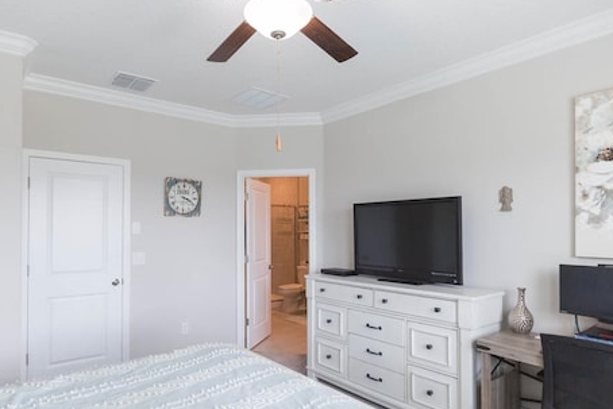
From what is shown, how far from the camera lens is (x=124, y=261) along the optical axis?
356 centimetres

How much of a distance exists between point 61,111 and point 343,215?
108 inches

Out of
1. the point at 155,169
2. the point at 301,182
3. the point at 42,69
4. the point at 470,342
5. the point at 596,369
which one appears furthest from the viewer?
the point at 301,182

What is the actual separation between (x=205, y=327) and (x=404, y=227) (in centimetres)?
228

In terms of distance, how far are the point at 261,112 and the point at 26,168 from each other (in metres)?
2.23

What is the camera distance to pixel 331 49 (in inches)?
79.7

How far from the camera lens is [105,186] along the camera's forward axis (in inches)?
138

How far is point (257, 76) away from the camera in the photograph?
3.30 metres

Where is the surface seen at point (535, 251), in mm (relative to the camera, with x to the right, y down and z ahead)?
(1502, 320, 2776)

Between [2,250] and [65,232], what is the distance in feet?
2.71

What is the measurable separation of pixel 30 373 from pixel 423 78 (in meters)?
4.00

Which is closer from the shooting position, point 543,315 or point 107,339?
point 543,315

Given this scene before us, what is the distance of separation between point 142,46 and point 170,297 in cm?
231

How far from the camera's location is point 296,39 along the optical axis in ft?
8.97

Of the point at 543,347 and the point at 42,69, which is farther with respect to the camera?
the point at 42,69

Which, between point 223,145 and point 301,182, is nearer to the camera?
point 223,145

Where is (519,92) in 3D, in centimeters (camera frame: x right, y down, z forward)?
(144, -76, 292)

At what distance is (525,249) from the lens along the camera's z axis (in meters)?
2.82

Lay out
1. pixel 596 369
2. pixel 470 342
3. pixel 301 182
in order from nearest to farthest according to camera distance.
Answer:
pixel 596 369 < pixel 470 342 < pixel 301 182

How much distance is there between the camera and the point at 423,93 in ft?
11.4

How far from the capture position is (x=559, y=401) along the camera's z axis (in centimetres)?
208

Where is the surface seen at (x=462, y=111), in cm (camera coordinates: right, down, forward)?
(118, -70, 323)

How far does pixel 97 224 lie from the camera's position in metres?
3.44
